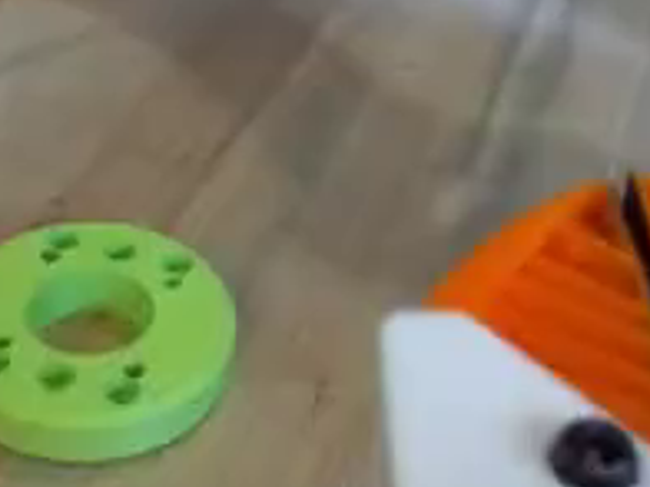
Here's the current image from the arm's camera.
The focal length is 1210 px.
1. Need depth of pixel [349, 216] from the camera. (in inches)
17.7 in
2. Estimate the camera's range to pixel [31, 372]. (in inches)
13.7 in
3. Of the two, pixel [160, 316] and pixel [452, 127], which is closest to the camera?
pixel [160, 316]
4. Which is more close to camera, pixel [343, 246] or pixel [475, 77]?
pixel [343, 246]
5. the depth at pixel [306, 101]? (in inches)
19.9 in
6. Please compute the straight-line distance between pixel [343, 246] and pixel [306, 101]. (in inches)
3.7 in
